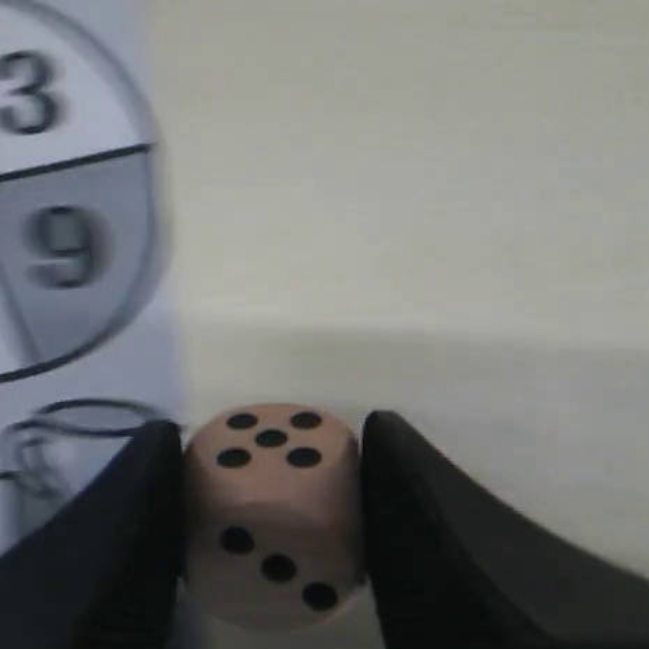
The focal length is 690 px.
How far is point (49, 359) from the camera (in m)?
0.180
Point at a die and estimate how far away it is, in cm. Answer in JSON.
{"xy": [272, 510], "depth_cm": 10.6}
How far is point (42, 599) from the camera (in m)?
0.065
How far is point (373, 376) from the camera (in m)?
0.167
